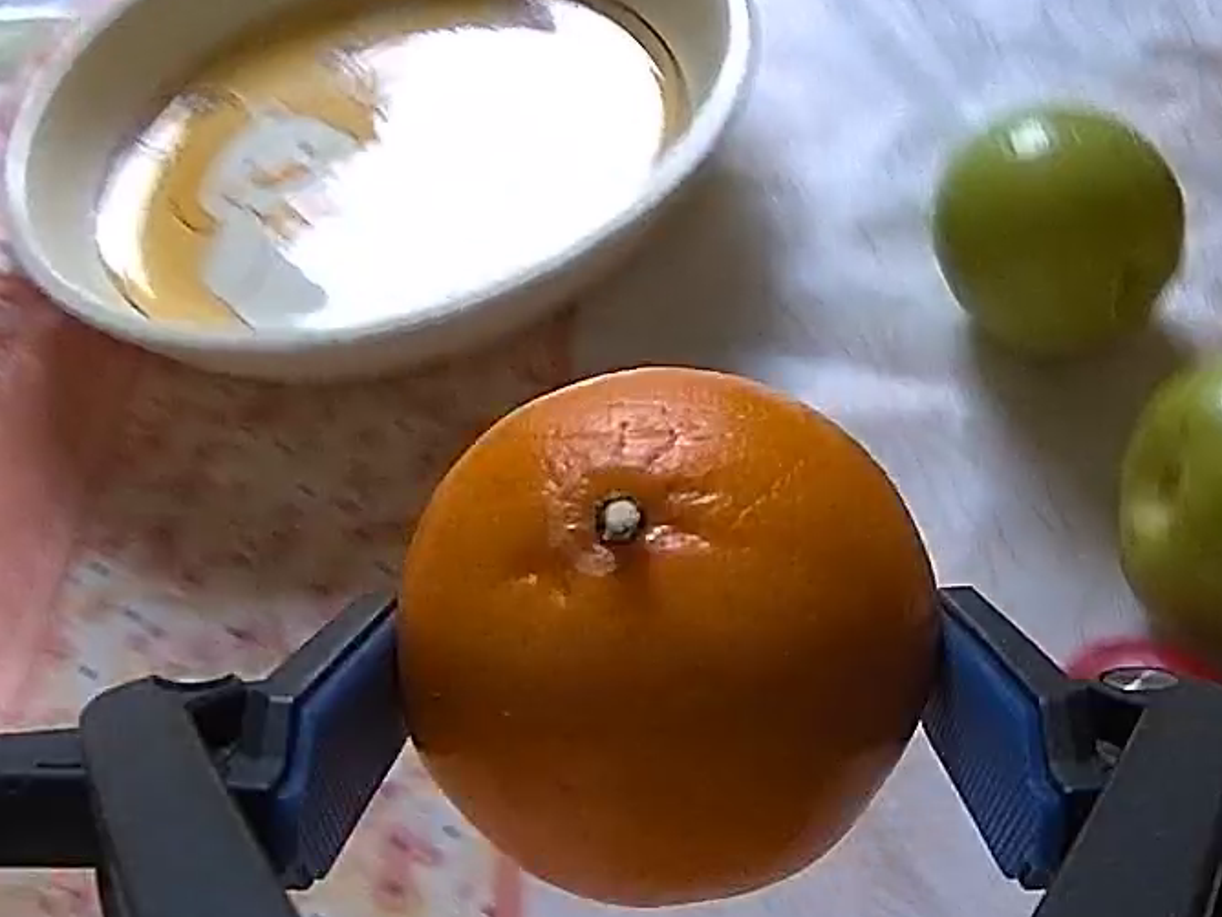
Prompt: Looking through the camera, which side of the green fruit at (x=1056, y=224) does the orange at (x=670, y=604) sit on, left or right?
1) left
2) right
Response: 1

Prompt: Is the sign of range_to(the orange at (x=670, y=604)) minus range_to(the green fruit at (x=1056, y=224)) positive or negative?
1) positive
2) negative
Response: 2

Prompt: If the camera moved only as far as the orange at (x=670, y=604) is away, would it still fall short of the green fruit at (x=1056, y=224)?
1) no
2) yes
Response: 2

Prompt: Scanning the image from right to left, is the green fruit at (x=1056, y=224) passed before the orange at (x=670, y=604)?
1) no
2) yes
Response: 2

